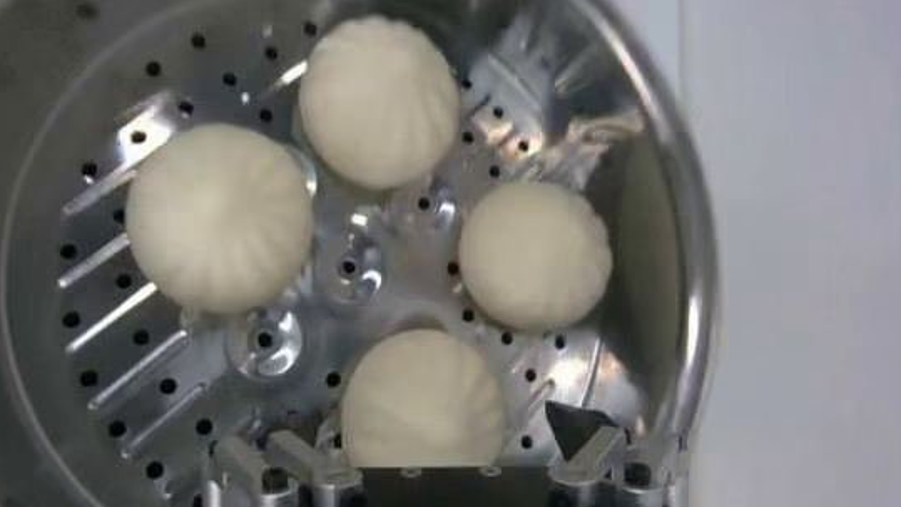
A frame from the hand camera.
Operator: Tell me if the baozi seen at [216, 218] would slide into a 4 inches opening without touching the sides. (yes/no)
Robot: Yes.
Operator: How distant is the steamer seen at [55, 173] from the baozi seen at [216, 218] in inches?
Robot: 3.3 inches.
